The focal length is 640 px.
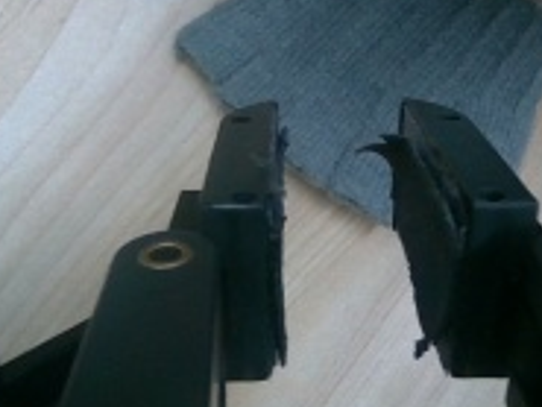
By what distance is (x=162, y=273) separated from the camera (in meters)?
0.074

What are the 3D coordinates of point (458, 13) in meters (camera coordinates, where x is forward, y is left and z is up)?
(0.220, -0.067, 0.068)

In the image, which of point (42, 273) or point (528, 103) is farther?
point (528, 103)

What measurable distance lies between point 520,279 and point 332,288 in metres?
0.118

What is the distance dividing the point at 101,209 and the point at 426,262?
0.405ft

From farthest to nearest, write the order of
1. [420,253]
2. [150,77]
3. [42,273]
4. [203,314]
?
[150,77], [42,273], [420,253], [203,314]

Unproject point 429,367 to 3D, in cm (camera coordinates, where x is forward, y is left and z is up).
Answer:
(19.4, -4.8, -5.0)

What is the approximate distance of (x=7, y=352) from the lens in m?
0.177

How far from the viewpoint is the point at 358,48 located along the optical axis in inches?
8.33

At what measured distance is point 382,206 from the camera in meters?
0.197

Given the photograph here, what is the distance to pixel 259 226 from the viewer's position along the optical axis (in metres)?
0.082

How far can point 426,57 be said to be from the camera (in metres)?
0.214

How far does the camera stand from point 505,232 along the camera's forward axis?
0.079m

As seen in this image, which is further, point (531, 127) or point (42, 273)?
point (531, 127)

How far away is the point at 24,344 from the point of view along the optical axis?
0.178 m

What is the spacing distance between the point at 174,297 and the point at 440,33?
17.7 cm

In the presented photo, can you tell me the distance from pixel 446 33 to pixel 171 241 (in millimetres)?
168

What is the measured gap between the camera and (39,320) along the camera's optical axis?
0.593ft

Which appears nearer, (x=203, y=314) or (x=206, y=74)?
(x=203, y=314)

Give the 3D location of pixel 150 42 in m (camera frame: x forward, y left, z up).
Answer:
(0.208, 0.039, 0.053)

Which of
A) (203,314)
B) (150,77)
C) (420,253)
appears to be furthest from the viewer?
(150,77)

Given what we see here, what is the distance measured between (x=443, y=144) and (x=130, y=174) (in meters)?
0.123
